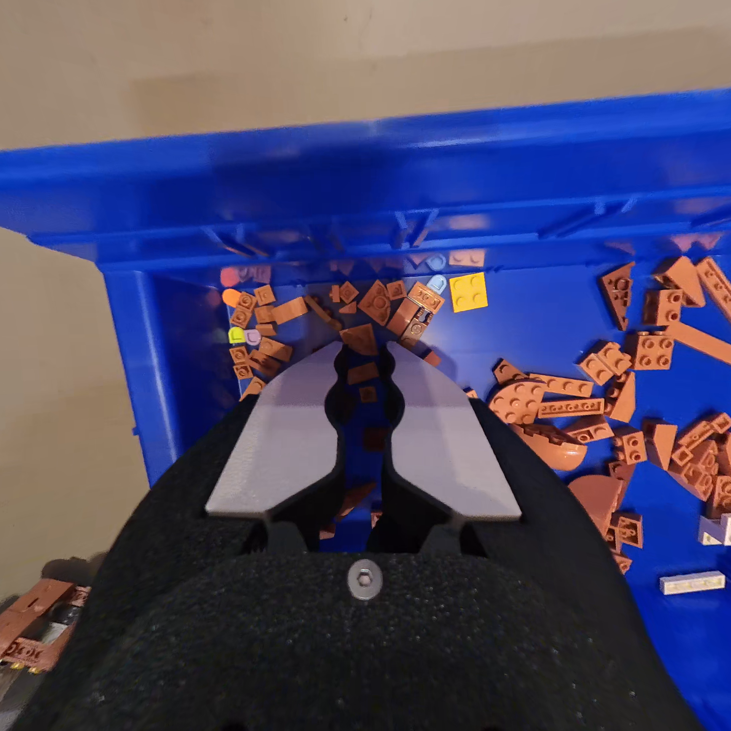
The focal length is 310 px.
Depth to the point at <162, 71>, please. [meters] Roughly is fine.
0.14 meters.
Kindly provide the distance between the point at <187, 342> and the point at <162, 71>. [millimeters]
123 millimeters.
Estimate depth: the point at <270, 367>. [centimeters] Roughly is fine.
15 centimeters.
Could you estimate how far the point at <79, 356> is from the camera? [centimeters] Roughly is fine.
16 centimeters.
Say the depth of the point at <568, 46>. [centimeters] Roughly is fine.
13 centimeters.
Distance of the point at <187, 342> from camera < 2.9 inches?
Nope.
